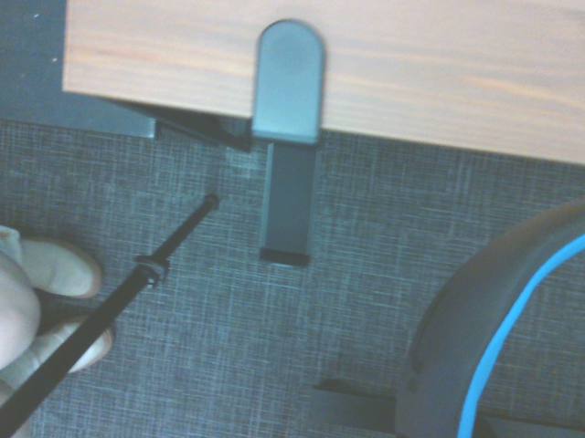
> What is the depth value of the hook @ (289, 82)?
About 31.4 centimetres
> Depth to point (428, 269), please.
About 108.8 centimetres
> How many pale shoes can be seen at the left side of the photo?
Two
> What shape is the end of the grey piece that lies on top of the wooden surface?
Rounded, like a semicircle
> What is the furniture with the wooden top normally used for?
Working at or putting things on
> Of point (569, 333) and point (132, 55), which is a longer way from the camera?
Point (569, 333)
